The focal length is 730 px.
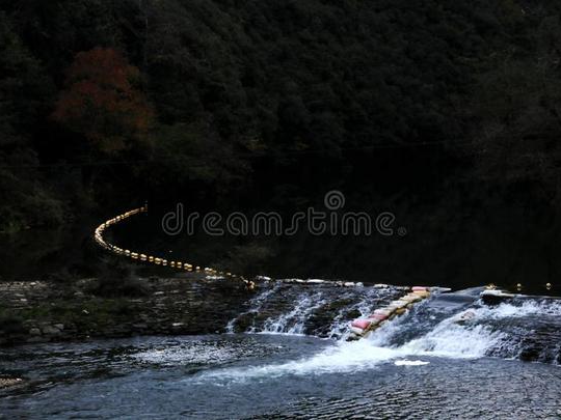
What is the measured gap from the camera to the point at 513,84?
69281mm

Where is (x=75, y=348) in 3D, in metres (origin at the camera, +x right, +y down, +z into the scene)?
(-5.79, 3.93, 20.62)

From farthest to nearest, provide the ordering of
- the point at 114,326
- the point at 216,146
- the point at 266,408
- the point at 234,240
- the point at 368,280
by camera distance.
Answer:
1. the point at 216,146
2. the point at 234,240
3. the point at 368,280
4. the point at 114,326
5. the point at 266,408

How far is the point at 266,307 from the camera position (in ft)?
80.7

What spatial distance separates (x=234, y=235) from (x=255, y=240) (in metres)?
2.30

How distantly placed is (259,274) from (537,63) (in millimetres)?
52019

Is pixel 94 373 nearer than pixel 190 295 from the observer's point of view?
Yes

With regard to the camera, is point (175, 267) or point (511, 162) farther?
point (511, 162)

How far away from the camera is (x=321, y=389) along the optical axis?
54.4 ft

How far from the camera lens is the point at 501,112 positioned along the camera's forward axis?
69.4m

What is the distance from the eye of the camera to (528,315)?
2160 centimetres

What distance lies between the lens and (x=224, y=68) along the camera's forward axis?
241ft

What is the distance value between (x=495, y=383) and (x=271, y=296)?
402 inches

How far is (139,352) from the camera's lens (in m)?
20.3

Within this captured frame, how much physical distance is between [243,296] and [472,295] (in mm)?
7851

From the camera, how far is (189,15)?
251ft

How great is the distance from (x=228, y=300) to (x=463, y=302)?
7966 millimetres

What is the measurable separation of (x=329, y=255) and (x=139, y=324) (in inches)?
616

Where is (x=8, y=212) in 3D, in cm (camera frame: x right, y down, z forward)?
(-1630, 13, 4387)

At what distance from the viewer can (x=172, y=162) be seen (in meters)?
58.4

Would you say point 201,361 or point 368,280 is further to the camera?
point 368,280

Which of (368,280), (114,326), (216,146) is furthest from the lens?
(216,146)

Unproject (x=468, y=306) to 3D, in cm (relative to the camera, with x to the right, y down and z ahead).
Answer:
(593, 306, 2312)
